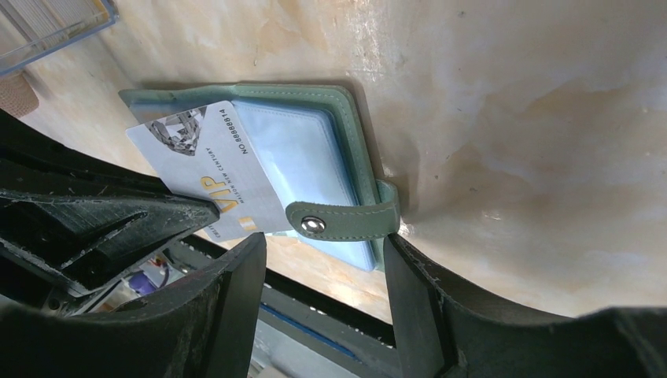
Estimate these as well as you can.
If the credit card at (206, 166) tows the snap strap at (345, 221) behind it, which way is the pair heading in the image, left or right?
left
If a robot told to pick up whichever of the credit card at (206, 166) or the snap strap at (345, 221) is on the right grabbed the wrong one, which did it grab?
the credit card
